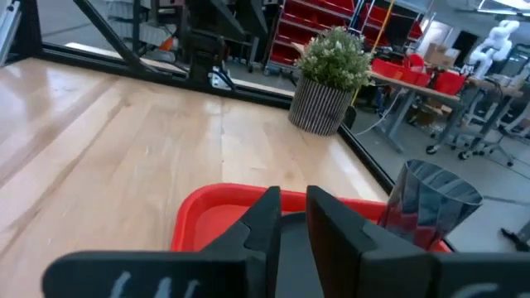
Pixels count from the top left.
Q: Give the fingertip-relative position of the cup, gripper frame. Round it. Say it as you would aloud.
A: right: seventeen centimetres, down: ten centimetres and forward: fifteen centimetres
